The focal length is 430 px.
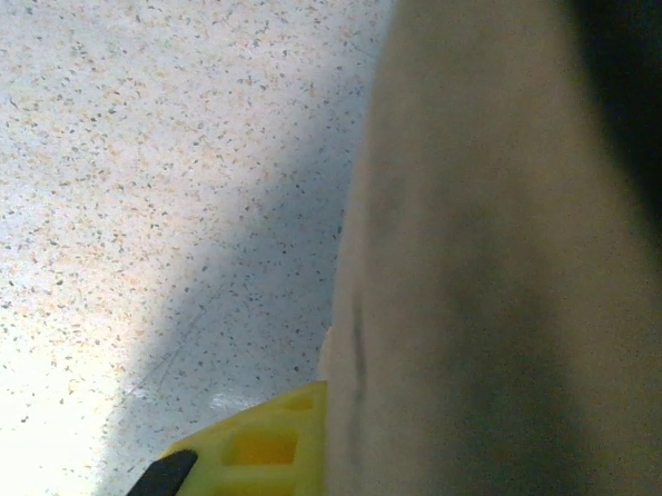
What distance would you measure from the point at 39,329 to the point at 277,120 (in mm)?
207

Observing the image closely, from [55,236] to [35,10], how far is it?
5.26 inches

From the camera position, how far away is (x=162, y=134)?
0.274 meters

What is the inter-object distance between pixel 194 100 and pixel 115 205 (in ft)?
0.274

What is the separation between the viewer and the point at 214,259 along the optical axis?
29.2cm

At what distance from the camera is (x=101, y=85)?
26.4cm

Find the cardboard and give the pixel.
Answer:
[503,267]

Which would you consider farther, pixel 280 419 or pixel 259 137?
pixel 259 137

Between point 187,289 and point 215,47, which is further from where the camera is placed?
point 187,289

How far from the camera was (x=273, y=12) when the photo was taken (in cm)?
27.1

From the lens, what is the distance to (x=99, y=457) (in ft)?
0.992

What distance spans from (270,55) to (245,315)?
0.173 m

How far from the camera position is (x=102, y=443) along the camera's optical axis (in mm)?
301

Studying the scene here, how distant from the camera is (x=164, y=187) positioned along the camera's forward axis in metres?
0.279

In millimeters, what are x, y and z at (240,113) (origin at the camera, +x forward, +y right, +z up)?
(278, -58, 86)

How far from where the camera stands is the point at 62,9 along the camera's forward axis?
0.834 ft

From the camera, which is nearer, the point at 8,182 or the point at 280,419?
the point at 280,419

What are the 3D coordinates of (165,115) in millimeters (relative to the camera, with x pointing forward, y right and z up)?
(272, -104, 84)
